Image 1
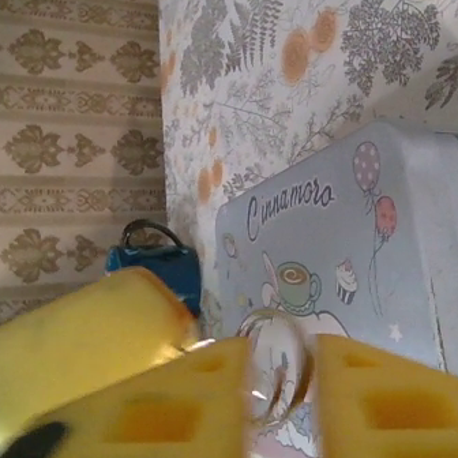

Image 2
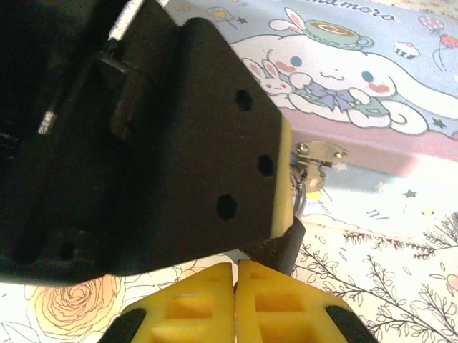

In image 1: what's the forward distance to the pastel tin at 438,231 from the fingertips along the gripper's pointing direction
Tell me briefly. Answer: 3 inches along the approach axis.
